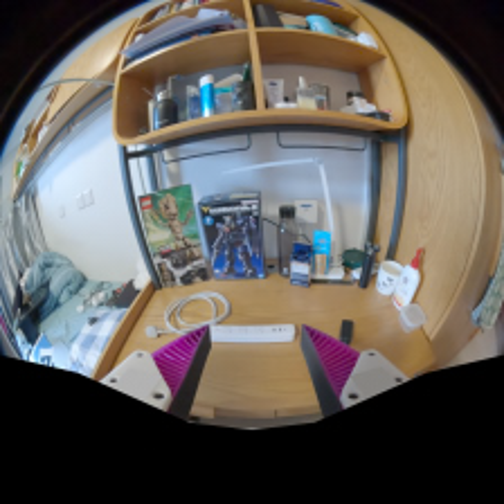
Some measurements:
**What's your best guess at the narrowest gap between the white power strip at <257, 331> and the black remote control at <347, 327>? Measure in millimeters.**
around 118 mm

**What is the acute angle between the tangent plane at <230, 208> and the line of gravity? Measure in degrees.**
around 2°

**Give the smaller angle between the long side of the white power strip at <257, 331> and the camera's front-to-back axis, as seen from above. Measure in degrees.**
around 83°

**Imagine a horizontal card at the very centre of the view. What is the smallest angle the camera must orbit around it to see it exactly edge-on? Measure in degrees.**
around 28°

